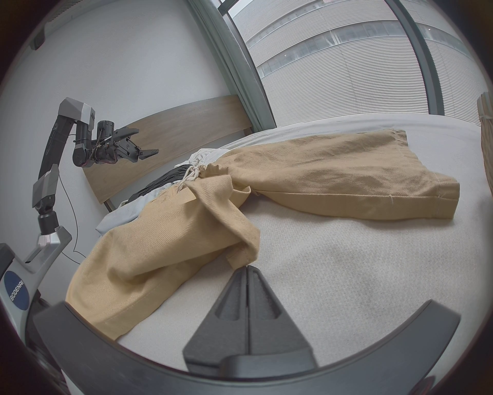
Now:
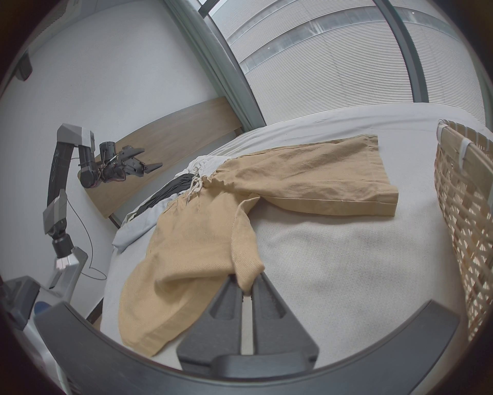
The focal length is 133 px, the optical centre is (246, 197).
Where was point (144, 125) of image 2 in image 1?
[152, 114]
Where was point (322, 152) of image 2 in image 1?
[345, 139]
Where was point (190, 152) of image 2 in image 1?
[195, 146]
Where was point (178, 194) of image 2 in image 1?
[172, 183]
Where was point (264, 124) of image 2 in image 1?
[275, 126]
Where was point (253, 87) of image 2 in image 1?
[266, 87]
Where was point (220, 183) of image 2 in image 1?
[215, 169]
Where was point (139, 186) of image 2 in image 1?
[138, 175]
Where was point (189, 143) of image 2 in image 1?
[195, 137]
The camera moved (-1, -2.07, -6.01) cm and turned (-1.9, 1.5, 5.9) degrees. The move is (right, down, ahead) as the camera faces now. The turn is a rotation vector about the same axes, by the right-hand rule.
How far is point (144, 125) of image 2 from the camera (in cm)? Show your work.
Match in image 1: (152, 114)
Lens distortion: too large to triangulate
Estimated depth ≈ 81.2 cm
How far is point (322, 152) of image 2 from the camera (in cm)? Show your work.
Match in image 1: (345, 139)
Lens distortion: too large to triangulate
Estimated depth ≈ 22.2 cm
